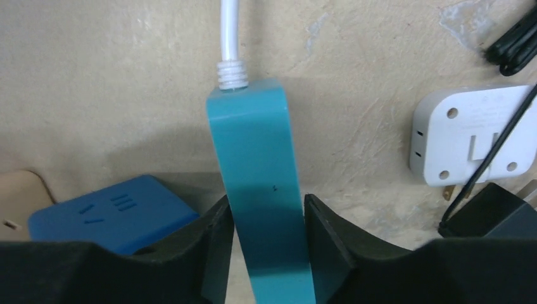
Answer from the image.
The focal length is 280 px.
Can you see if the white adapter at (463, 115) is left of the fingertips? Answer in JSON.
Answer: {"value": false}
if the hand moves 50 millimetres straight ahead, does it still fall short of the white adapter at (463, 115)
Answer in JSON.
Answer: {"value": false}
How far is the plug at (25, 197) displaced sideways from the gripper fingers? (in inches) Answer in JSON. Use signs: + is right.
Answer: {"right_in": -5}
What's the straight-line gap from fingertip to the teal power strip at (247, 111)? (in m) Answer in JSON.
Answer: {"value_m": 0.06}
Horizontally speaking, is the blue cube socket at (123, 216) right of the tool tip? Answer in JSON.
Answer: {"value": false}
